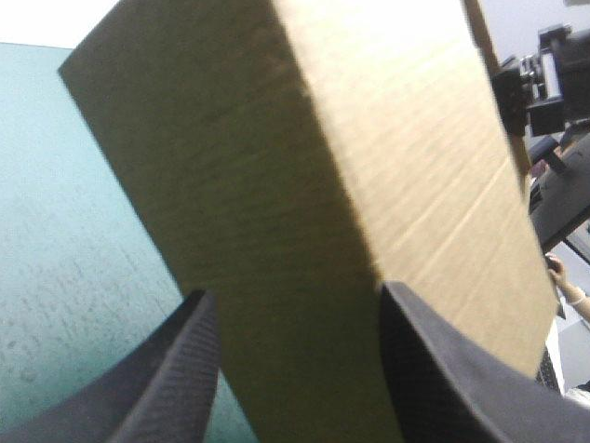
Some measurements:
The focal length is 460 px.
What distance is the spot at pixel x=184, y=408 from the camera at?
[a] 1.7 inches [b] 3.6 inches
[b] 3.6 inches
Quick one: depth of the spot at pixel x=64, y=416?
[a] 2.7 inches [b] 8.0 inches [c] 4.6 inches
[a] 2.7 inches
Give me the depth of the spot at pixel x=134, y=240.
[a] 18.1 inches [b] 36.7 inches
[a] 18.1 inches
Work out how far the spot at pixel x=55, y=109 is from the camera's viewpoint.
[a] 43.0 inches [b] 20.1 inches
[b] 20.1 inches
